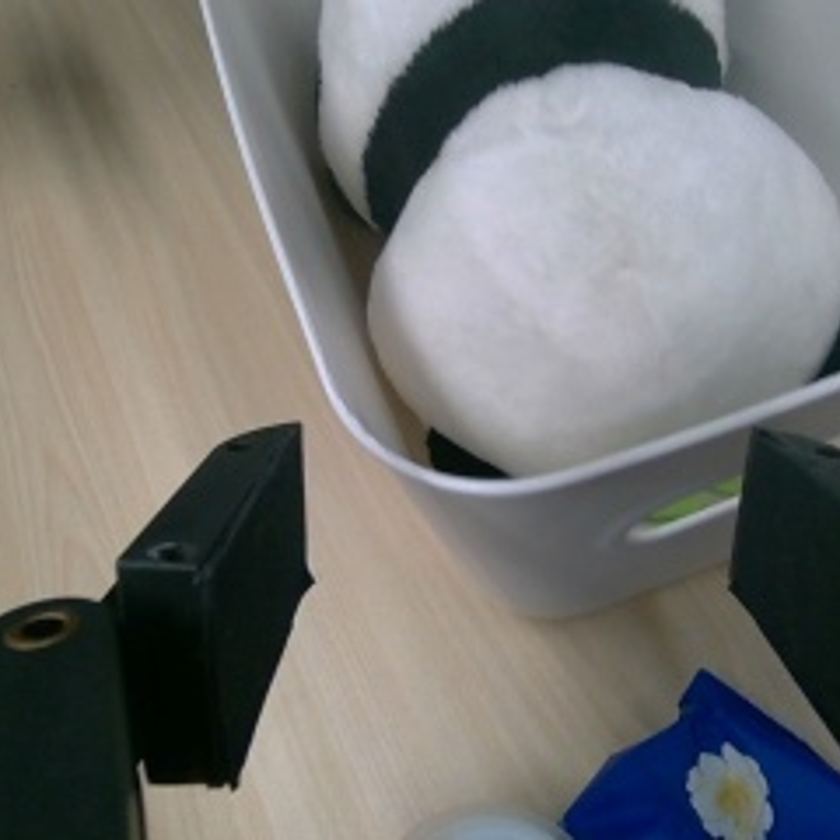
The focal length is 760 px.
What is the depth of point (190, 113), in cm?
41.1
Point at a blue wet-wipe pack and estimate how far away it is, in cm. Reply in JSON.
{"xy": [722, 778], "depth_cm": 18.5}
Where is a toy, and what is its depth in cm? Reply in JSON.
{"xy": [610, 281], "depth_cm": 17.8}
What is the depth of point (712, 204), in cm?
17.9
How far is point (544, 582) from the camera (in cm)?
19.7
